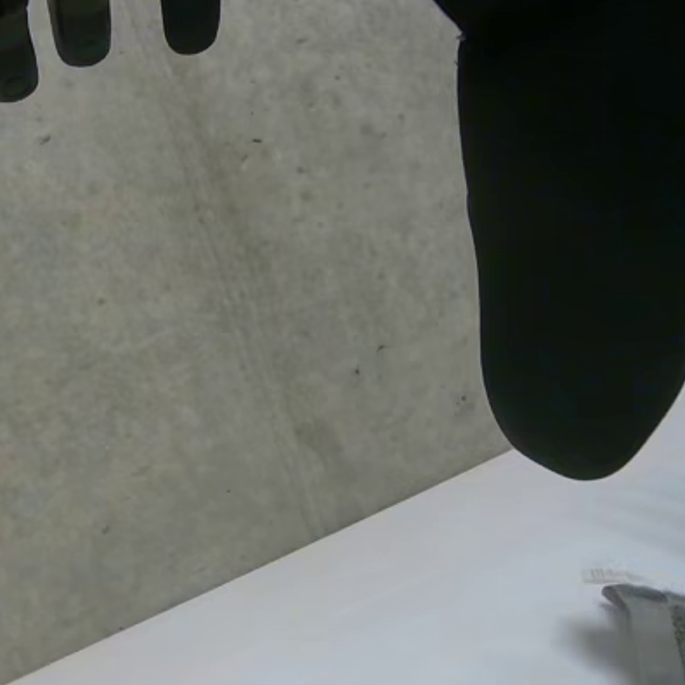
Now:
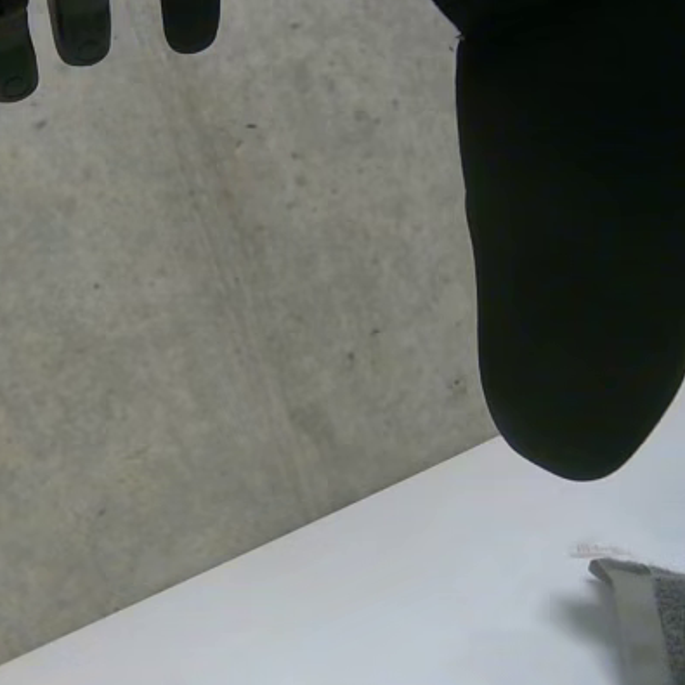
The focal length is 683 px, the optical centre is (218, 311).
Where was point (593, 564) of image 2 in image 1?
[608, 589]
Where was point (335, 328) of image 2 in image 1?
[341, 344]
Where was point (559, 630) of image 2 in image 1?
[572, 654]
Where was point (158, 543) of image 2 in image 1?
[163, 561]
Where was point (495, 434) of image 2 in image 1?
[503, 449]
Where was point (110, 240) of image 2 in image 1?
[114, 255]
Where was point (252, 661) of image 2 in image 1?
out of view
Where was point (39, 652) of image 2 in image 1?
[41, 673]
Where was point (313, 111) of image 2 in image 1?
[318, 126]
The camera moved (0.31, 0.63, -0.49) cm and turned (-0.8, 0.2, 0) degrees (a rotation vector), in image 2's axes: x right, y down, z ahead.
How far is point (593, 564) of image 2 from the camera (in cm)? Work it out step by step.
In image 1: (608, 589)
Lens distortion: small
Without the rotation = (608, 589) rotated by (0.8, -0.2, 0) degrees = (603, 577)
Disparity in y = 577 - 564 = 13 px
Pixels from centre = 577 - 311 = 266 px
Depth = (focal length * move down - pixels from centre * move ahead) / disparity = (683 * 0.63 - 266 * (-0.49)) / 13 = (430.29 - (-130.34)) / 13 = 560.63 / 13 = 43.1 cm
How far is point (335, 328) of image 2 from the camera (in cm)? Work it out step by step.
In image 1: (341, 344)
Lens distortion: small
Without the rotation = (341, 344) rotated by (0.8, -0.2, 0) degrees = (338, 334)
Disparity in y = 334 - 328 = 6 px, too small to triangulate
Estimated depth ~ 74.9 cm
